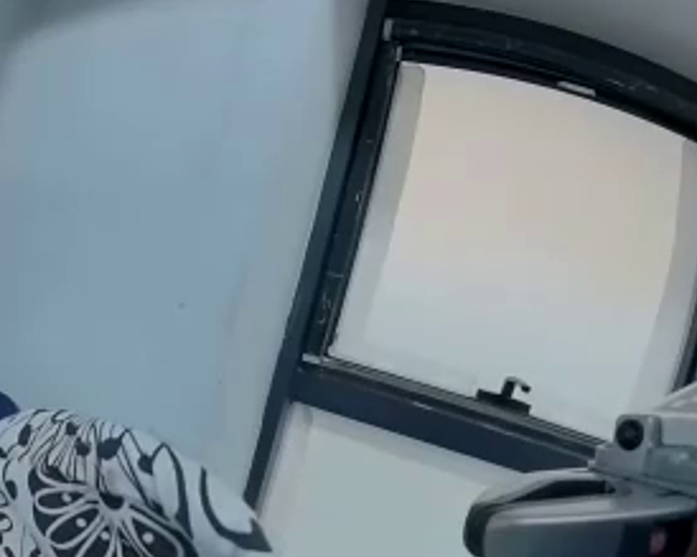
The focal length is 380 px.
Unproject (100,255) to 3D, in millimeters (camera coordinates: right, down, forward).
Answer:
(-397, -56, 556)

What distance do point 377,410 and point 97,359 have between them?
52.5cm

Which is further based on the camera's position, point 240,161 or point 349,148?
point 349,148

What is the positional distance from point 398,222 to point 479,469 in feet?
1.781

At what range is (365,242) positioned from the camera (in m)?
0.857

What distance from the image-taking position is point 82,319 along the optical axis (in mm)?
544

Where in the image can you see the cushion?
[75,522]

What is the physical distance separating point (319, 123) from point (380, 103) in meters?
0.224

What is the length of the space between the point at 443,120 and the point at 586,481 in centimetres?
83.6

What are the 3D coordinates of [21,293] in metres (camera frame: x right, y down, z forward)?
(-0.609, -0.007, 0.575)

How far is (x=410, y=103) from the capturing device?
0.895 metres

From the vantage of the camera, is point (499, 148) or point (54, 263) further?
point (499, 148)

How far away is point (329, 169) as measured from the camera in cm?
77.3

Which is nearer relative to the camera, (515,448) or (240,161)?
(240,161)

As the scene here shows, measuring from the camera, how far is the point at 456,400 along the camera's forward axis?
732 mm

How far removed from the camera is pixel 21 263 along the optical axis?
584mm

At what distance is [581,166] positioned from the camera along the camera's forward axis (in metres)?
0.834

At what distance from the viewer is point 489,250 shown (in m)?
0.829
